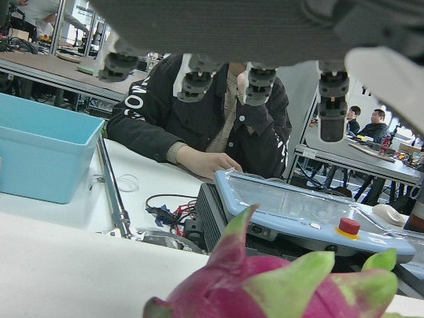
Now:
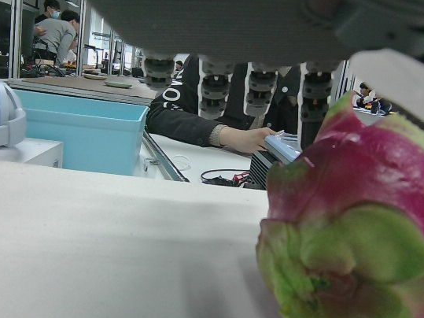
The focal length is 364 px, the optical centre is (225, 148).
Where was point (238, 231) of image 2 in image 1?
hidden
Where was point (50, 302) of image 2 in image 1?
out of view
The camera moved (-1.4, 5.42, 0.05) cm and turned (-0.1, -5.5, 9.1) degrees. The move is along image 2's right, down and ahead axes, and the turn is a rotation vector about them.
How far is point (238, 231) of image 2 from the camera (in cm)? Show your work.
In image 1: hidden, so can't triangulate
Depth by eye ≈ 23.3 cm
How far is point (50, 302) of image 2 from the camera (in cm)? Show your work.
In image 1: out of view, so can't triangulate
Depth by eye ≈ 14.0 cm
